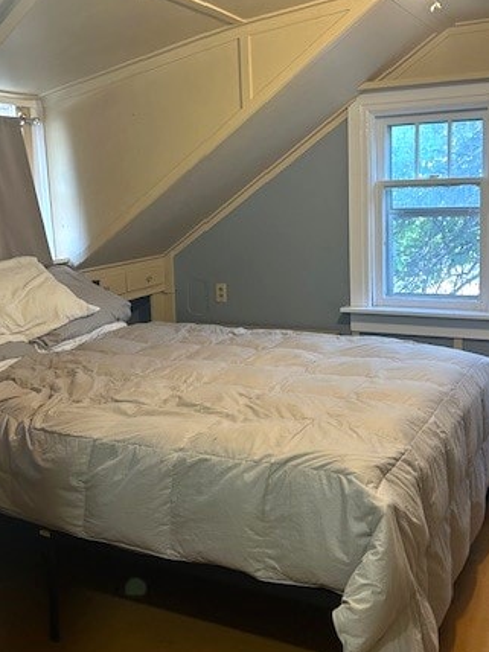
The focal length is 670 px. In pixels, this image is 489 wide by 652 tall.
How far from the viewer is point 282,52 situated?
285cm

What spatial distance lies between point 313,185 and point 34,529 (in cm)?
233

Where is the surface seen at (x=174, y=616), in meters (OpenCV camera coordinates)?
(-0.23, 0.95, 2.30)

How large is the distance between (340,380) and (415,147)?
174cm

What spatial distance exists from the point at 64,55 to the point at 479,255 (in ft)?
7.43

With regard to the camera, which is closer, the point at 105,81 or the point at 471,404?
the point at 471,404

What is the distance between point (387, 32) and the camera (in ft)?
9.80

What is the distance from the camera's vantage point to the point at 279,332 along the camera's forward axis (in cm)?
314

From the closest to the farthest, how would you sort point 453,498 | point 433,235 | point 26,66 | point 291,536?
point 291,536 < point 453,498 < point 26,66 < point 433,235

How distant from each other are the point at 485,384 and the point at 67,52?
2.23 metres

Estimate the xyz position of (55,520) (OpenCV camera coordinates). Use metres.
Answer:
(-0.56, 0.57, 2.06)

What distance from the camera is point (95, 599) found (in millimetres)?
2405

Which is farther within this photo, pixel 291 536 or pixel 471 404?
pixel 471 404

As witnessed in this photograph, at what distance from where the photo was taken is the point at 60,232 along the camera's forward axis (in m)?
3.66

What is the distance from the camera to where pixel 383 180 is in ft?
11.8

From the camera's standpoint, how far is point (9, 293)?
9.65 ft

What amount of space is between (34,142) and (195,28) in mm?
1208

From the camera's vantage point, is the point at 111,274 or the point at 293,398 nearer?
the point at 293,398

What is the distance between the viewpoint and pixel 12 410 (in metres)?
2.21

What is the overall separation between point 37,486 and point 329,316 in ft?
7.09

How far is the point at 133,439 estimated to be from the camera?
6.46ft

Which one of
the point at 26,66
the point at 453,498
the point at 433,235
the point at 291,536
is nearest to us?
the point at 291,536

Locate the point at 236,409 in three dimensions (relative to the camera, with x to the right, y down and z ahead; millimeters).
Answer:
(-23, 257, 2126)
